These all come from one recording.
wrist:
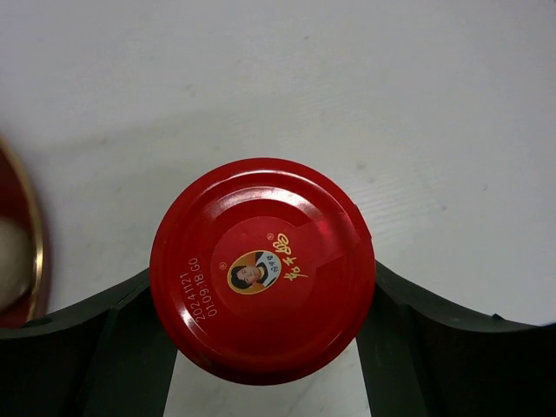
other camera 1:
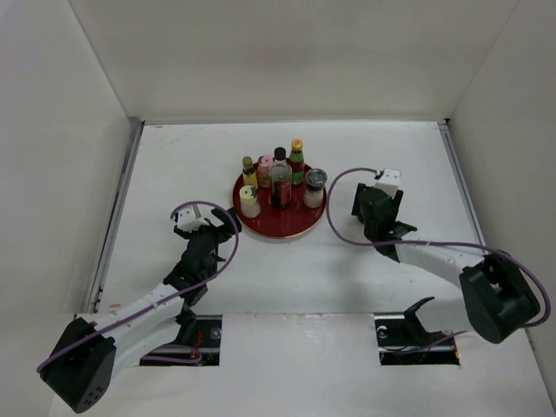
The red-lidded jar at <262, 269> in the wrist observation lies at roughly 9.3 centimeters from the camera.
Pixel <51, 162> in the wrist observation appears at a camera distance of 24.8 centimeters.
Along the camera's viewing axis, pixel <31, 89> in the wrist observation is 26.4 centimeters out.
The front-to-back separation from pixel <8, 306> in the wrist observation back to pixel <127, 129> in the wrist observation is 5.3 centimeters.
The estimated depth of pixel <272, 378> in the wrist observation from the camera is 8.6 centimeters.
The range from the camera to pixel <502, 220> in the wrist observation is 24.7 centimeters.
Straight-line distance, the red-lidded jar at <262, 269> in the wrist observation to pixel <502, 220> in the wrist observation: 22.8 centimeters.
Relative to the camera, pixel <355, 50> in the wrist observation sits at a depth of 28.3 centimeters.
